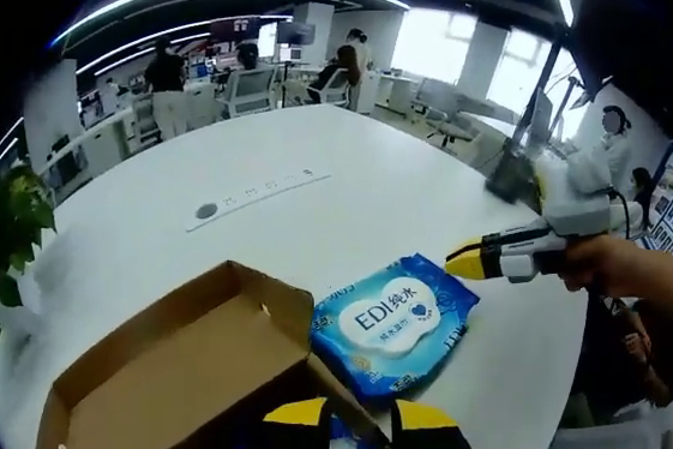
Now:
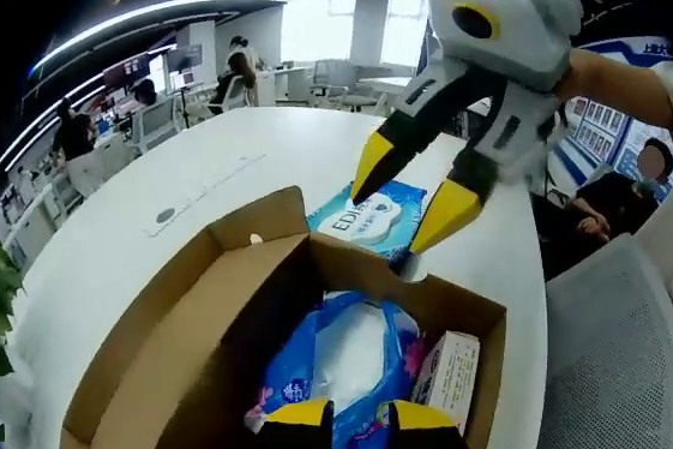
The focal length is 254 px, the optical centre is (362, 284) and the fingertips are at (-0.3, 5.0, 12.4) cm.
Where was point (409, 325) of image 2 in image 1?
out of view
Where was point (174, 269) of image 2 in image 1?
[191, 292]
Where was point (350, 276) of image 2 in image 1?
[338, 409]
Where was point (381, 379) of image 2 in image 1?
out of view
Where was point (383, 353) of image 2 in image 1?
out of view
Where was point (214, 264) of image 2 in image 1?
[229, 302]
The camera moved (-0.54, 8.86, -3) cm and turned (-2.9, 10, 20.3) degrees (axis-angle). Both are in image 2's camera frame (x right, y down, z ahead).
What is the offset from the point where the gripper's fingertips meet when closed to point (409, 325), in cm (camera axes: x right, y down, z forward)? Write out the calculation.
Match in image 1: out of view, so can't triangulate
Depth by eye ≈ 18.1 cm
Right of the camera ≈ 3.5 cm
Down from the camera ≈ 3.0 cm
From the fingertips = (right, down, depth) - fingertips = (3.5, 3.0, 18.1) - (-0.3, 5.0, 12.4) = (3.8, -2.0, 5.7) cm
Between the fingers? no
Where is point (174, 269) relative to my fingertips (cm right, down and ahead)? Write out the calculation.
Match in image 1: (191, 292)
Lens distortion: too large to triangulate
Depth by eye ≈ 21.3 cm
Right of the camera ≈ -19.8 cm
Down from the camera ≈ -1.6 cm
From the fingertips = (right, down, depth) - fingertips = (-19.8, -1.6, 21.3) - (-0.3, 5.0, 12.4) = (-19.5, -6.6, 8.9) cm
Between the fingers? no
